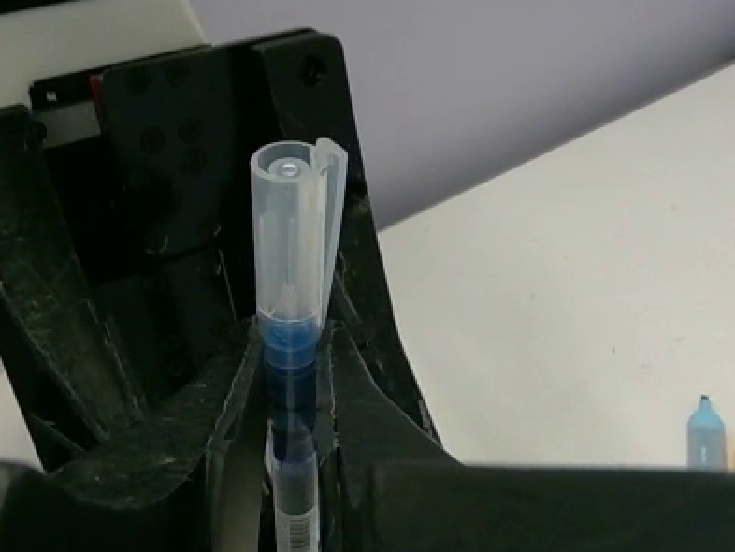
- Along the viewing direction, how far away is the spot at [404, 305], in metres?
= 0.697
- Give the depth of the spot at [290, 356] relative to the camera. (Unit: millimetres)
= 127
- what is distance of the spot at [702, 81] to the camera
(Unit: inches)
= 33.3
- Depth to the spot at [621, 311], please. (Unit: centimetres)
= 63.2
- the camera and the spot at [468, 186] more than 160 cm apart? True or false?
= false
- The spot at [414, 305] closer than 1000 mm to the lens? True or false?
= true
